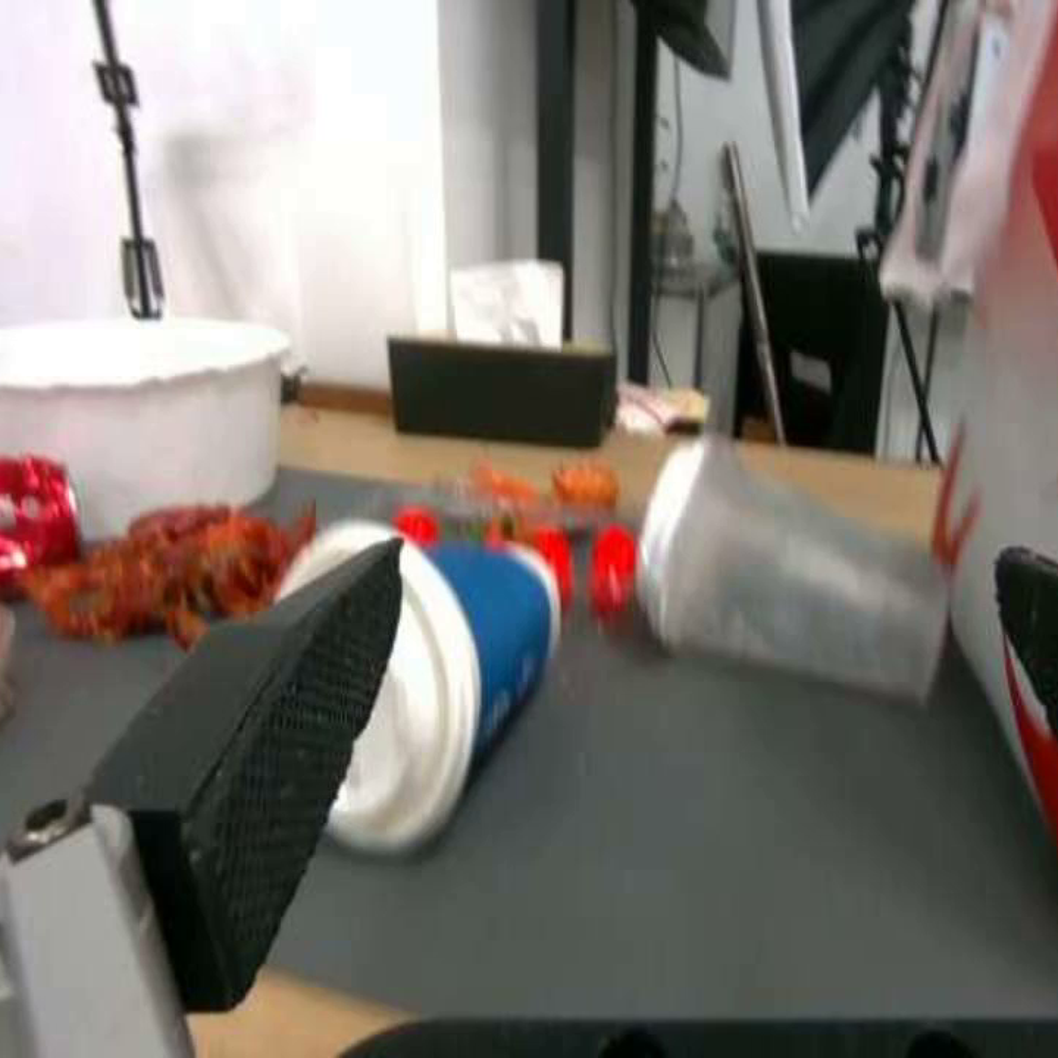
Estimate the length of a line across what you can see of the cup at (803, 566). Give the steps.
Physical size ≈ 15.5 cm
Endpoints: (641, 533), (947, 597)
Size in pixels = √((947 − 641)² + (597 − 533)²) = 313 px
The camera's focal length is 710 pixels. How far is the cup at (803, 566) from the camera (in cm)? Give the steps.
Distance from the camera = focal length × physical size / size in pixels = 710 × 15.5 / 313 = 35.2 cm
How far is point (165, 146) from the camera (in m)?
0.895
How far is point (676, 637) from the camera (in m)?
0.391
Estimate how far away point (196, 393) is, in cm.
48.8
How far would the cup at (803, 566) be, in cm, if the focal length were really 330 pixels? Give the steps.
Distance from the camera = focal length × physical size / size in pixels = 330 × 15.5 / 313 = 16.3 cm
